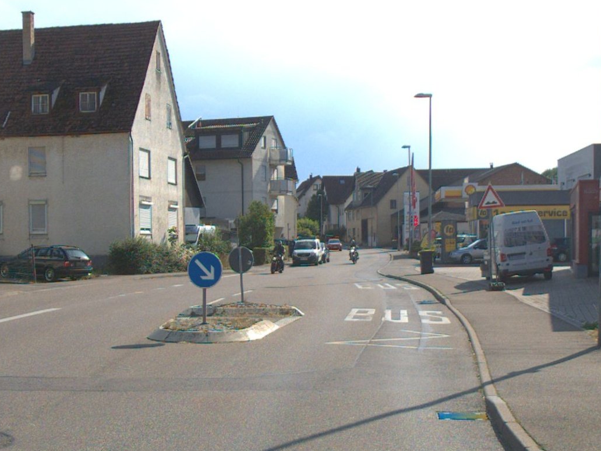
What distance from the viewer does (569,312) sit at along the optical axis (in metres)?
21.4

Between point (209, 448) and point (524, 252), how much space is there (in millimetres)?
27959

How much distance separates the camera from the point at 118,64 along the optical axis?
49.1 meters

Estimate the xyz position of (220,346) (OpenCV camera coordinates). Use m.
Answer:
(-1.26, 1.81, 14.67)

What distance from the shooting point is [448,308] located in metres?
24.5

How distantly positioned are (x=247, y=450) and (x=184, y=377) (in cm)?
405

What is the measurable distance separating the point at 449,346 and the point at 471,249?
1760 inches

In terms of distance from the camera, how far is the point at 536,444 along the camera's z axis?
7.14 m

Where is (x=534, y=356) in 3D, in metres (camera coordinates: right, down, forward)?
(3.31, 1.78, 13.49)

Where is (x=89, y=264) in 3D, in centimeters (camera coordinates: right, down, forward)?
(-927, 164, 4087)

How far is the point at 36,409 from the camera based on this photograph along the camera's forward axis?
29.6 feet

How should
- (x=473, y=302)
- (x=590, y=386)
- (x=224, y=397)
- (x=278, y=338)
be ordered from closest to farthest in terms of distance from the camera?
(x=224, y=397)
(x=590, y=386)
(x=278, y=338)
(x=473, y=302)

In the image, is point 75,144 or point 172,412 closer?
point 172,412

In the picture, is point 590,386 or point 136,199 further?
point 136,199

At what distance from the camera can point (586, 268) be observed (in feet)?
107

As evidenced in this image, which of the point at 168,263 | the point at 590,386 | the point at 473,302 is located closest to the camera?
the point at 590,386

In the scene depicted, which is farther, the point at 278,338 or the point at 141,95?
the point at 141,95

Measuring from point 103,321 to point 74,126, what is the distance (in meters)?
29.2

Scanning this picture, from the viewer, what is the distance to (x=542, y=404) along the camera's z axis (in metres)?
9.04

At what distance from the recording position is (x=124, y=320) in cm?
1912

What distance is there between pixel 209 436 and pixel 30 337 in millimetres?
8521

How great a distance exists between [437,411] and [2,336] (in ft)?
29.7

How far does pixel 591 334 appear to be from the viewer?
16.3m
